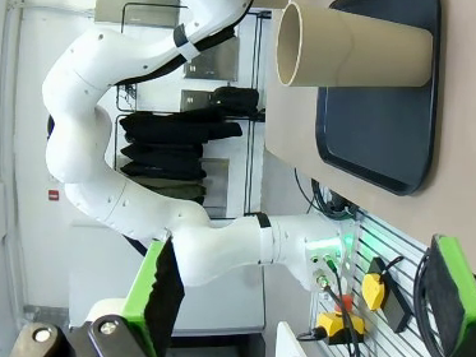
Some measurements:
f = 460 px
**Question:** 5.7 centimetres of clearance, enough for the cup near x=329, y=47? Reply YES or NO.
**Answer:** NO.

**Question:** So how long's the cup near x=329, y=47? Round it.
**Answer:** 17 centimetres.

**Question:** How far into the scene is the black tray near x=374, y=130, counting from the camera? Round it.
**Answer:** 61 centimetres.

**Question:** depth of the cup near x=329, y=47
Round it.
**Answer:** 43 centimetres.

